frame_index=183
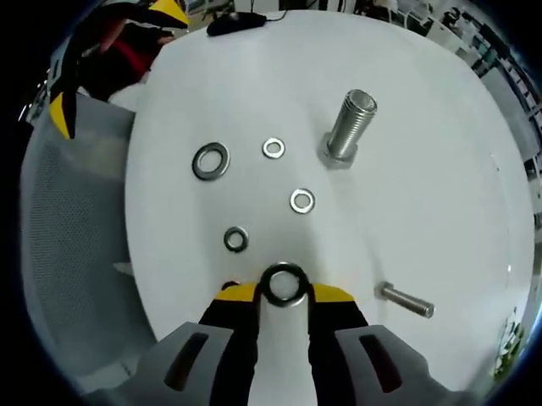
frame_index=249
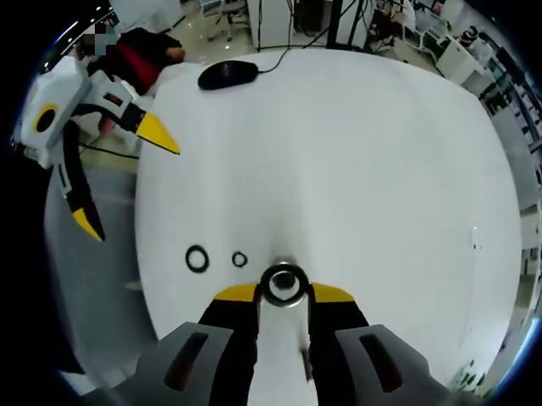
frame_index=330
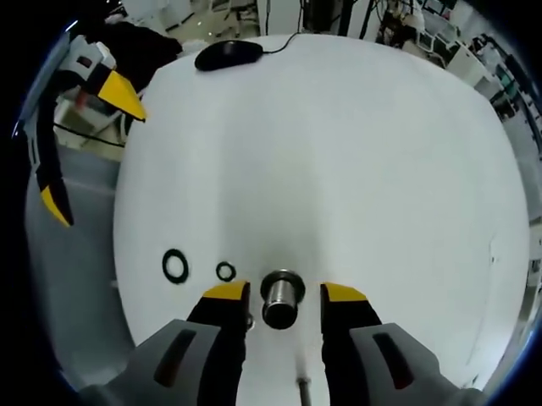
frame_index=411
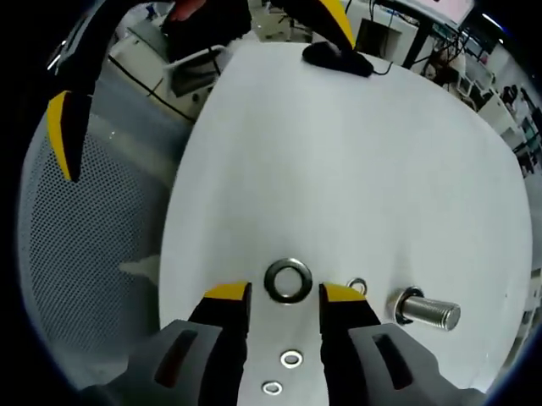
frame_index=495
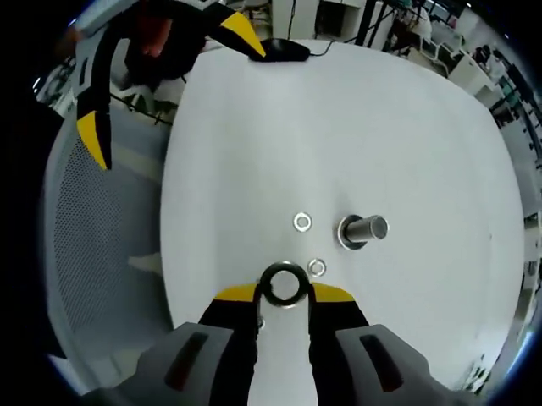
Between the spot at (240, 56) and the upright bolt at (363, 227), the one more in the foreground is the upright bolt at (363, 227).
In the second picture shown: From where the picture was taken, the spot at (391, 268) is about 0.186m away.
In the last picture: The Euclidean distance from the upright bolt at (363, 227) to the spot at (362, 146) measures 0.126m.
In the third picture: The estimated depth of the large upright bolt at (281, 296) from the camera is 0.092m.
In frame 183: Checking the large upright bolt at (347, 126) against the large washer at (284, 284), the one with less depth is the large upright bolt.
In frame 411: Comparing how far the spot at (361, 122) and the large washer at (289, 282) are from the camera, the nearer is the large washer at (289, 282).
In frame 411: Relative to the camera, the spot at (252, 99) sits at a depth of 0.183m.
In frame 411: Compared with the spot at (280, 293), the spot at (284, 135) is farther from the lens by 0.039m.
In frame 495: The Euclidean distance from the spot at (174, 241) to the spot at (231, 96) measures 0.219m.
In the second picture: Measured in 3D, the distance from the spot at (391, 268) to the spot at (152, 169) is 0.374m.
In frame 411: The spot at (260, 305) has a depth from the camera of 0.123m.
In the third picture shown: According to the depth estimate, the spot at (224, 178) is 0.169m from the camera.
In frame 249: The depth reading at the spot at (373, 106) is 0.235m.
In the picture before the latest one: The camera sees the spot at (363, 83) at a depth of 0.192m.
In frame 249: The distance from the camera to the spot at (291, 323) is 0.181m.
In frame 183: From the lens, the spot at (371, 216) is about 0.128m away.
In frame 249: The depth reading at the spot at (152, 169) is 0.234m.
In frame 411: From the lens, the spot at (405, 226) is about 0.135m away.
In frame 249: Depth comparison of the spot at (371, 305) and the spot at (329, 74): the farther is the spot at (329, 74).
